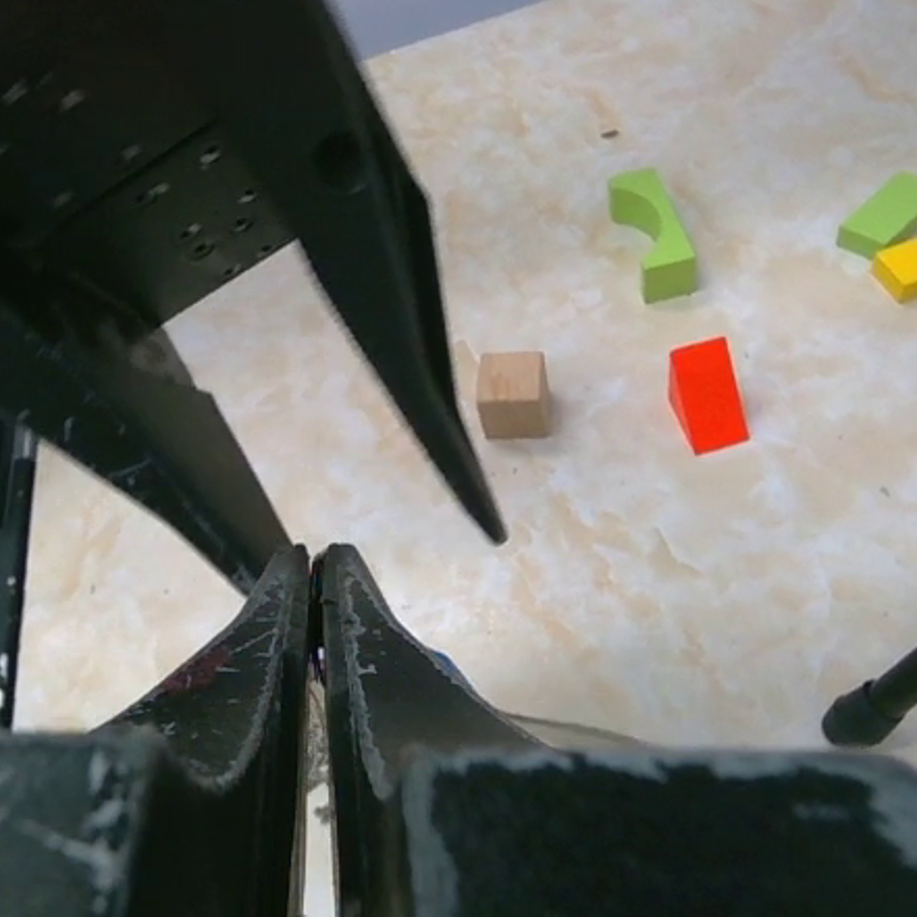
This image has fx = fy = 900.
Query: In a mirror-image copy of this picture, where would the red block at (x=703, y=379) be relative to the wooden cube at (x=512, y=373): left or right? Return JSON.
Result: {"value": "left"}
Query: Which way should I slide the crop box to centre the red block at (x=703, y=379), right or left? Return JSON.
Result: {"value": "right"}
